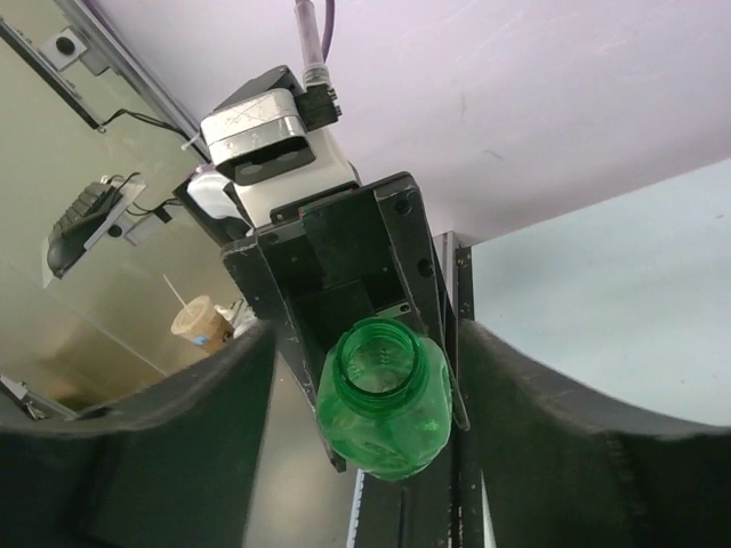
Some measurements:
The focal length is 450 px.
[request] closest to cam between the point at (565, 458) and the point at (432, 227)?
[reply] the point at (565, 458)
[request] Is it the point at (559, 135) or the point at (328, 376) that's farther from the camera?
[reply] the point at (559, 135)
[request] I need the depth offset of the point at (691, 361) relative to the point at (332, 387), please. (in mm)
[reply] 288 millimetres
